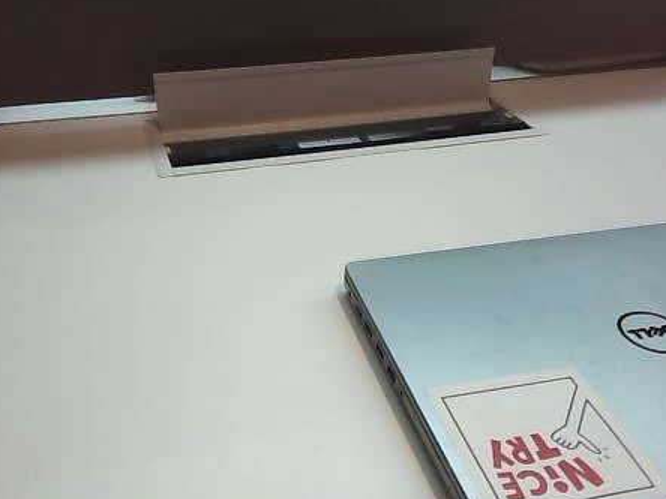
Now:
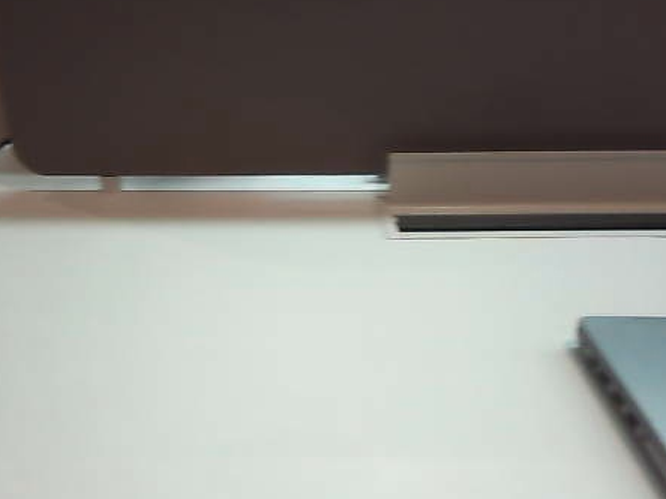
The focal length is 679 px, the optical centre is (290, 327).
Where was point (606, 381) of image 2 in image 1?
[370, 332]
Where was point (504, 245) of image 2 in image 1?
[281, 173]
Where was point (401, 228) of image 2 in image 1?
[173, 162]
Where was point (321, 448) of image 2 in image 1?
[96, 458]
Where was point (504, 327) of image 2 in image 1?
[280, 277]
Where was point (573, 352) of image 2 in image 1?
[344, 298]
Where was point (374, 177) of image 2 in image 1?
[144, 97]
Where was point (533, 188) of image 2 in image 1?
[307, 101]
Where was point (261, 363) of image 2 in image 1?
[27, 360]
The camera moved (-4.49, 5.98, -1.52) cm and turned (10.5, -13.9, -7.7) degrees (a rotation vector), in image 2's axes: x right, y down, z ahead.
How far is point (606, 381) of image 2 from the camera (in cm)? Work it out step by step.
In image 1: (370, 332)
Lens distortion: small
Corrected for the turn = (370, 332) rotated by (-10.5, 13.9, 7.7) degrees = (539, 486)
Parallax in y = 486 - 381 = 105 px
Pixels from centre = 486 - 327 = 159 px
Depth = (focal length * move down - pixels from centre * move ahead) / parallax = (679 * 5.98 - 159 * (-1.52)) / 105 = (4060.42 - (-241.68)) / 105 = 4302.1 / 105 = 41.0 cm
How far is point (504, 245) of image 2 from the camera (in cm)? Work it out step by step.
In image 1: (281, 173)
Lens distortion: small
Corrected for the turn = (281, 173) rotated by (-10.5, 13.9, 7.7) degrees = (459, 309)
Parallax in y = 309 - 245 = 64 px
Pixels from centre = 309 - 327 = -18 px
Depth = (focal length * move down - pixels from centre * move ahead) / parallax = (679 * 5.98 - (-18) * (-1.52)) / 64 = (4060.42 - 27.36) / 64 = 4033.06 / 64 = 63.0 cm
